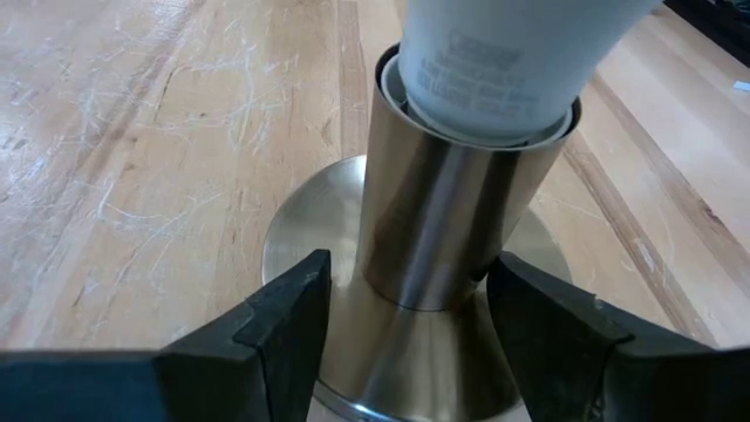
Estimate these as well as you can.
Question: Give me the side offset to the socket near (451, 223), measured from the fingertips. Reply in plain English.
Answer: I need to move sideways to line up with the socket near (451, 223), and the move is 0.2 inches right.

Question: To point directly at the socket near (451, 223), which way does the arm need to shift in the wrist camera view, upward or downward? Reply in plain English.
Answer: Pointing the TCP at the socket near (451, 223) means moving it in the image up.

